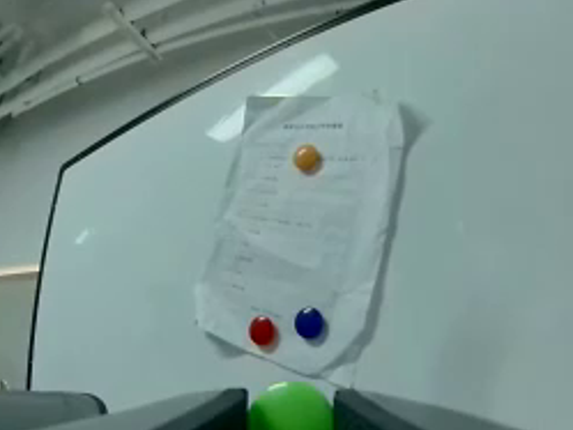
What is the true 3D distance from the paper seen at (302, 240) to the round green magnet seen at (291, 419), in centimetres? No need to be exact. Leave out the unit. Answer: 25
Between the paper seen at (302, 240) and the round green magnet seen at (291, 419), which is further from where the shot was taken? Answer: paper
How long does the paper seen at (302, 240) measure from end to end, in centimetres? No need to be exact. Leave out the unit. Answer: 29
